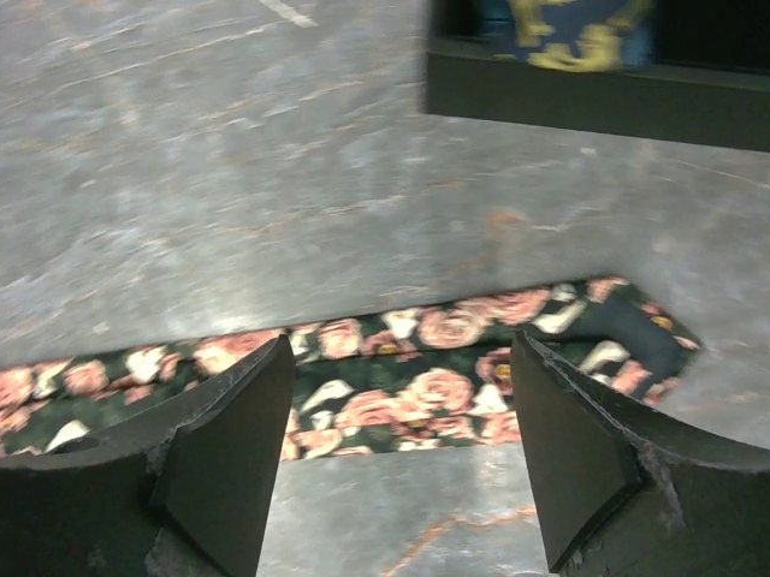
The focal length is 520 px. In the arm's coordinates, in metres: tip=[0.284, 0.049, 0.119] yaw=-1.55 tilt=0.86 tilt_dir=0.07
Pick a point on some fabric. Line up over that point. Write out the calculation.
Fabric: pixel (403, 379)
Spot straight below the gripper: (415, 318)
Gap right in the picture ≈ -0.006 m
Gap up in the picture ≈ -0.029 m
Picture right, in the arm's axes = (cos(yaw), sin(yaw)) = (cos(-1.55), sin(-1.55)) = (0.021, -1.000)
Picture up, in the arm's axes = (-sin(yaw), cos(yaw)) = (1.000, 0.021)
Move = gap right × picture right + gap up × picture up = -0.006 × (0.021, -1.000) + (-0.029) × (1.000, 0.021) = (-0.029, 0.005) m
New position = tip + move = (0.284, 0.049) + (-0.029, 0.005) = (0.255, 0.054) m
Distance to move = √((-0.029)² + 0.005²) = 0.029 m
Already lined up (within 0.02 m)? 0.029 ≥ 0.02, so no
